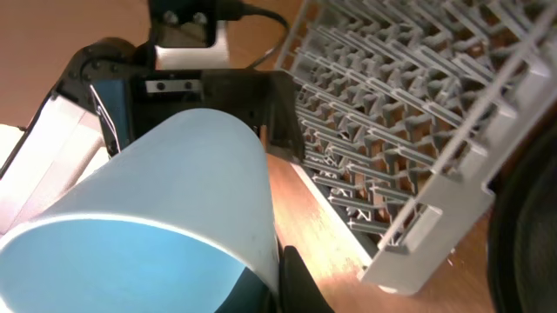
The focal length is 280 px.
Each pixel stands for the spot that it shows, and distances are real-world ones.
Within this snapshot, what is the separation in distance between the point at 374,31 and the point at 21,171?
55.4 cm

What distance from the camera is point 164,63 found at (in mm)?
214

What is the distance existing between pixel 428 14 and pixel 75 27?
0.70 metres

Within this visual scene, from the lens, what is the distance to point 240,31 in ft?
2.58

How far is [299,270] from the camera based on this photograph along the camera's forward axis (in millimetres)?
73

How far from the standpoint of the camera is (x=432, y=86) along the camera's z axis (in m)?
0.38

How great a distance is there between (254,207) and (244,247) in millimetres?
16

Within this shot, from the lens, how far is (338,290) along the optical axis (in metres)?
0.46

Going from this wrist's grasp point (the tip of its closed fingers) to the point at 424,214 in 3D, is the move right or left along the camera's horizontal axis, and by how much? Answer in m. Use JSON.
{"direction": "right", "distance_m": 0.156}

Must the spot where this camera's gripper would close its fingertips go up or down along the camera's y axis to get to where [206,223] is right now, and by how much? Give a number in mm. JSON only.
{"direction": "up", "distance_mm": 20}

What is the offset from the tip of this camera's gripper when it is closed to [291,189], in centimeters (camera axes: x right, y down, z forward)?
(3.5, 4.2, 56.3)

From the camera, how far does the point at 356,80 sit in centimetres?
52.5

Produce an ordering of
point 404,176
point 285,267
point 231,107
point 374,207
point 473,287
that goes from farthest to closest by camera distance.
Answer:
point 374,207, point 404,176, point 473,287, point 231,107, point 285,267

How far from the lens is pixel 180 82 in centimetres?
20.8

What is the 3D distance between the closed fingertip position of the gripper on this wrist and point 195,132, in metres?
0.05

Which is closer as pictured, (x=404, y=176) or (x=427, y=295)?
(x=427, y=295)

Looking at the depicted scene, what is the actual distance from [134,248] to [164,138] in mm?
44

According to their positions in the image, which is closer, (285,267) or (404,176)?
(285,267)

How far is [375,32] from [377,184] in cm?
29.3

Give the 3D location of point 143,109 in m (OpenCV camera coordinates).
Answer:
(-0.099, -0.035, 0.209)

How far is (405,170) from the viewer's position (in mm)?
381

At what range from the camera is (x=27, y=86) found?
64.3cm

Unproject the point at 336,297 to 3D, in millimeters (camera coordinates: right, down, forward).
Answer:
(98, 231, 457)

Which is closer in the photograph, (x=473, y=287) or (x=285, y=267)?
(x=285, y=267)

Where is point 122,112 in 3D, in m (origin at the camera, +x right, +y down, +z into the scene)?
(-0.092, -0.026, 0.167)

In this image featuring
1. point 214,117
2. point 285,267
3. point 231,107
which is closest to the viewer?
point 285,267
